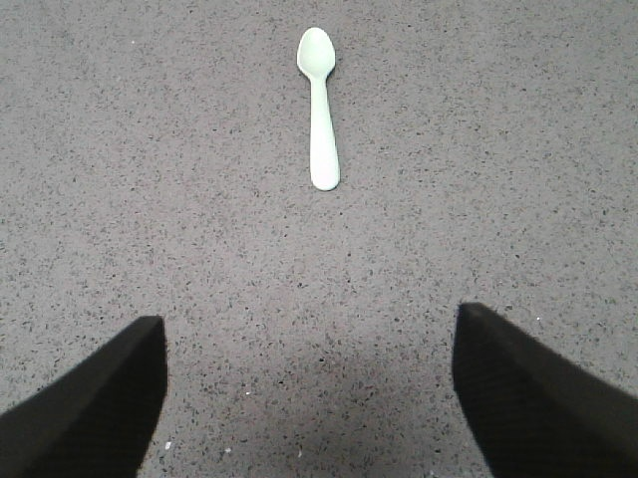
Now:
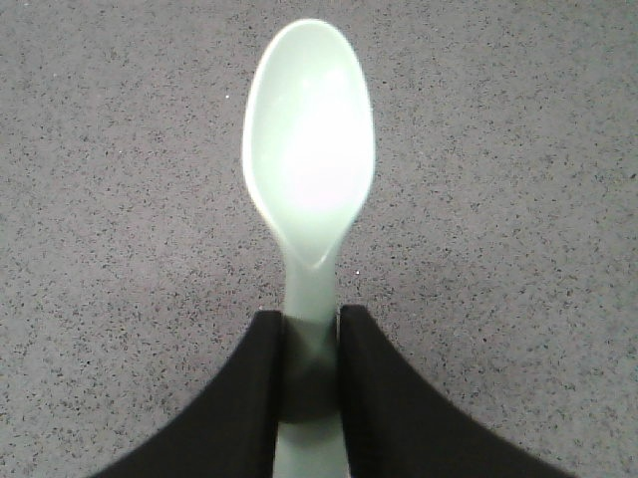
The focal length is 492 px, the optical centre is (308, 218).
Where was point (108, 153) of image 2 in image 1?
[140, 91]
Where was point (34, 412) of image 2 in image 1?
[59, 321]
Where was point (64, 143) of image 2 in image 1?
[98, 83]
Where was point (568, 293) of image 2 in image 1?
[603, 212]
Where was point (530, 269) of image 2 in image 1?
[562, 190]
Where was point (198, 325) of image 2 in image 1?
[224, 242]
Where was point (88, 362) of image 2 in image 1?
[114, 275]
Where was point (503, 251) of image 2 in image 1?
[534, 174]
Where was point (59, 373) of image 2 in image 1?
[85, 285]
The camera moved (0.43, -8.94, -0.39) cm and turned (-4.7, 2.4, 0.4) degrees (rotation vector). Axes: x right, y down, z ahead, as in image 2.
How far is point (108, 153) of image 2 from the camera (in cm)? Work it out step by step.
In image 1: (140, 91)
Lens distortion: small
Without the rotation = (140, 91) rotated by (4.7, -2.4, -0.4) degrees = (111, 46)
Disparity in y = 46 - 153 = -107 px
Pixels from centre = 46 - 218 = -172 px
Depth = (focal length · move down - pixels from centre · move ahead) / disparity = (492 · (-8.94) - (-172) · (-0.39)) / (-107) = (-4398.48 - 67.08) / (-107) = -4465.56 / (-107) = 41.7 cm
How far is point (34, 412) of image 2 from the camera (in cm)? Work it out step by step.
In image 1: (59, 321)
Lens distortion: small
Without the rotation = (59, 321) rotated by (4.7, -2.4, -0.4) degrees = (37, 283)
Disparity in y = 283 - 412 = -129 px
Pixels from centre = 283 - 218 = 65 px
Depth = (focal length · move down - pixels from centre · move ahead) / disparity = (492 · (-8.94) - 65 · (-0.39)) / (-129) = (-4398.48 - (-25.35)) / (-129) = -4373.13 / (-129) = 33.9 cm
